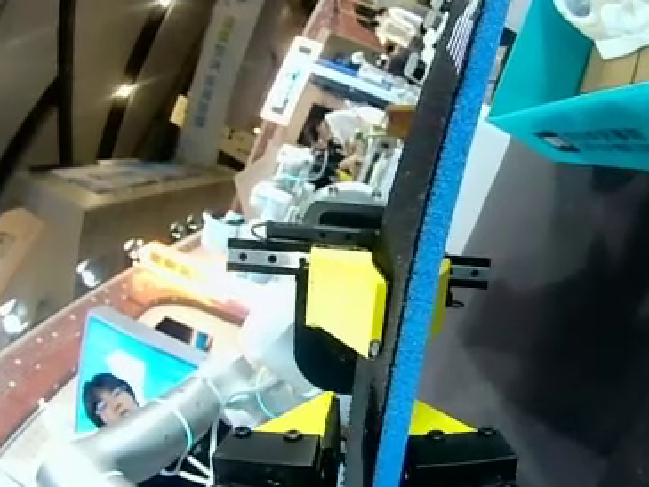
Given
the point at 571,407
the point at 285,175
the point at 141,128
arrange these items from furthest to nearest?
the point at 141,128, the point at 285,175, the point at 571,407

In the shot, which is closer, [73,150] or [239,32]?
[73,150]

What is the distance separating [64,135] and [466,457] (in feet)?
21.63

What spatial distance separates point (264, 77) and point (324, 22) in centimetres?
154.8

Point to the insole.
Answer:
(456, 123)

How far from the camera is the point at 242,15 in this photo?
5608mm

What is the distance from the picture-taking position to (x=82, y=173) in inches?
204.44

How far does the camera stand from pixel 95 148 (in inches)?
219.08

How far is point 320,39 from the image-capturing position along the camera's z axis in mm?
6001

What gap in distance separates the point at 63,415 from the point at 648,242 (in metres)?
3.63

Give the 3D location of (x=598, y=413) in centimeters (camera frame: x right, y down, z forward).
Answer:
(26.2, 16.6, 26.4)

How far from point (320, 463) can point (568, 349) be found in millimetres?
400

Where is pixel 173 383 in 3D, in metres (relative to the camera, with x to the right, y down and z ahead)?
(-0.617, 0.547, 1.341)

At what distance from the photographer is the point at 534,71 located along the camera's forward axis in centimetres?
48.1

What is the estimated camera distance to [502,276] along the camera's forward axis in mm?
572

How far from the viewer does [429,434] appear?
8.1cm

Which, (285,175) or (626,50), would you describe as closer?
(626,50)

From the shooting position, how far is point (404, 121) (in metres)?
1.34
